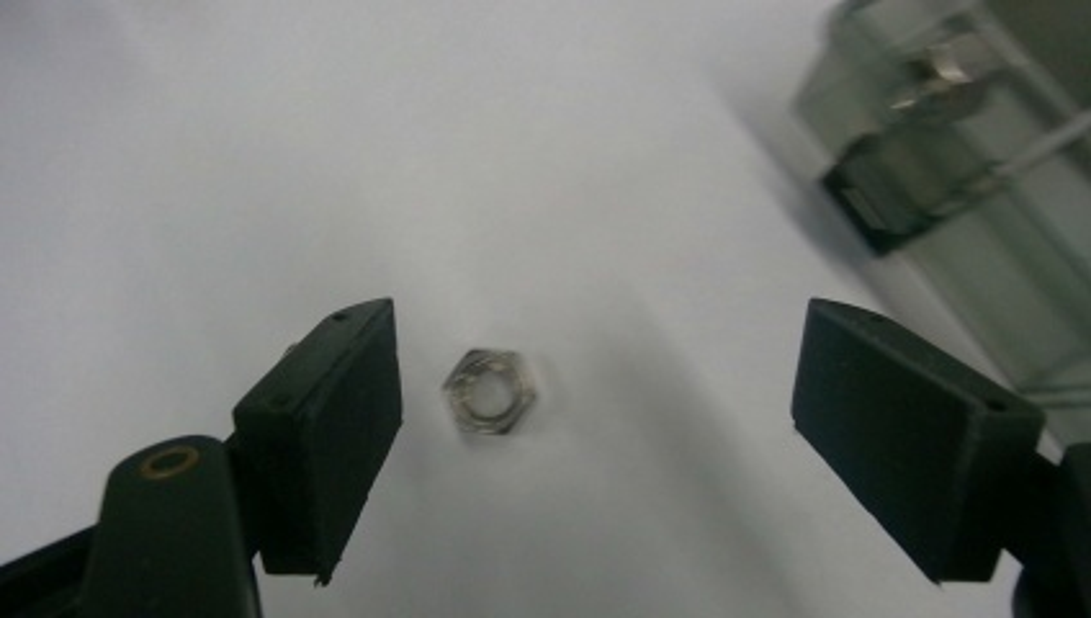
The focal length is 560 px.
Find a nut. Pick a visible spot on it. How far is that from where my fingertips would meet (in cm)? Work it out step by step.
Where the fingertips would meet: pixel (588, 351), depth ≈ 11.2 cm
Nut: pixel (490, 390), depth ≈ 14.9 cm
Ahead = object depth - fingertip depth = 14.9 - 11.2 = 3.7 cm
Right of the fingertips ≈ -2.3 cm
Down from the fingertips ≈ 1.3 cm
Straight-line distance = sqrt(ahead^2 + right^2 + down^2) = sqrt(3.7^2 + (-2.3)^2 + 1.3^2) = 4.5 cm
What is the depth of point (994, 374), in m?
0.139
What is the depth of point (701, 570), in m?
0.136
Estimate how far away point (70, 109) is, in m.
0.178
